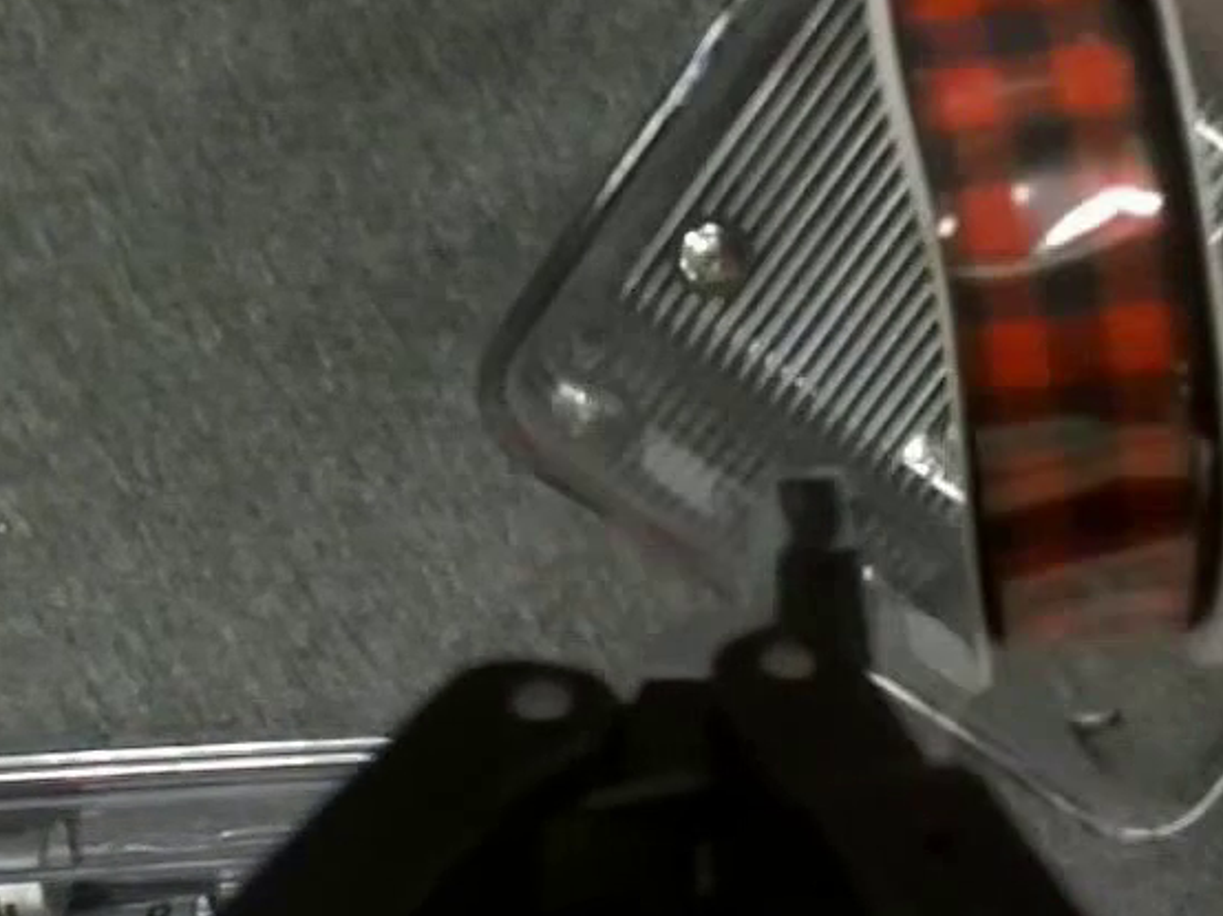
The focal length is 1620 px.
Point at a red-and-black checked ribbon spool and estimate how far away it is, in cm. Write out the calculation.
Position in the image: (1032, 47)
Edges: (944, 274), (1203, 230)
Apparent span = √((1203 − 944)² + (274 − 230)²) = 263 px
Real span ≈ 2.4 cm
Distance = focal length × real span ÷ apparent span = 1620 × 2.4 ÷ 263 = 14.8 cm
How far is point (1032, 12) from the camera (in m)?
0.15
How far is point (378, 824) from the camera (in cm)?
10.3
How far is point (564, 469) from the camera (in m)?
0.25
